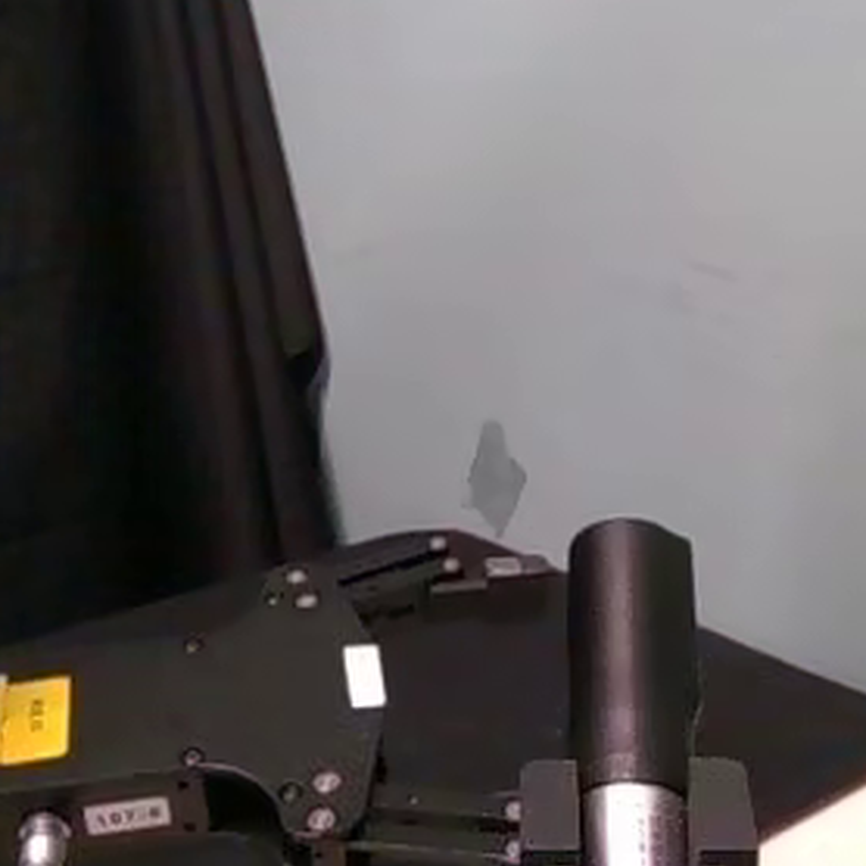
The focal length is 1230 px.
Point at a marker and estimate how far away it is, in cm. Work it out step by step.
Position in the image: (633, 689)
Edge pixels: (578, 782), (687, 781)
Size in the image = √((687 − 578)² + (782 − 781)²) = 109 px
Physical size ≈ 1.4 cm
Depth = focal length × physical size / size in the image = 1230 × 1.4 / 109 = 15.8 cm
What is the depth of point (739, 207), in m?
0.55
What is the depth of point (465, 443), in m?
0.78
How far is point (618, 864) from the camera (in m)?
0.15
